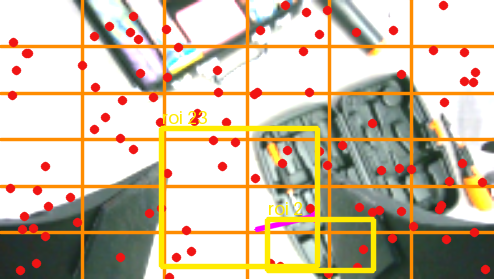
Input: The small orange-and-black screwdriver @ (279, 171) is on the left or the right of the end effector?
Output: right
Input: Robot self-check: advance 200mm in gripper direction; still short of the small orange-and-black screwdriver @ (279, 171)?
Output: nope
